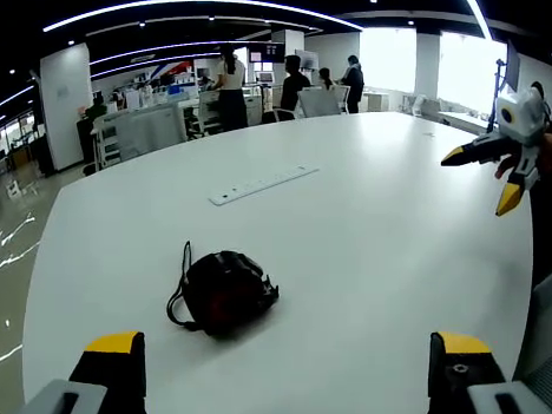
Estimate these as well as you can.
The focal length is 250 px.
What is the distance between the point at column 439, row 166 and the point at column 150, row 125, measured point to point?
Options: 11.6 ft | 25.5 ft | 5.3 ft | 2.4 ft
5.3 ft
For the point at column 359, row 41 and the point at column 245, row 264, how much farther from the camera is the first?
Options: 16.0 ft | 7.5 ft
16.0 ft
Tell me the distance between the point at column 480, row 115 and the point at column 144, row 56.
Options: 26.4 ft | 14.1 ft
26.4 ft
